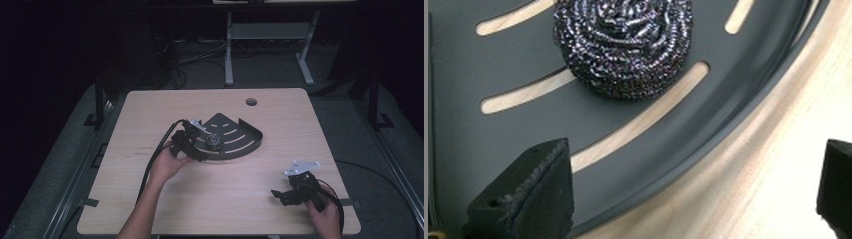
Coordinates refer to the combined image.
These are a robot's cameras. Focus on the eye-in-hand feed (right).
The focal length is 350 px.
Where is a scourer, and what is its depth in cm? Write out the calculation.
Pixel: (624, 23)
Edges: (554, 26), (691, 26)
Apparent size = 691 - 554 = 137 px
True size ≈ 5.5 cm
Distance = focal length · true size / apparent size = 350 · 5.5 / 137 = 14.1 cm
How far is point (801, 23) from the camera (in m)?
0.175
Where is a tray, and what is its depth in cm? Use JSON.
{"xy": [454, 66], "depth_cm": 16.7}
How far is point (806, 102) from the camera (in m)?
0.172
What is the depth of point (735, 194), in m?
0.160
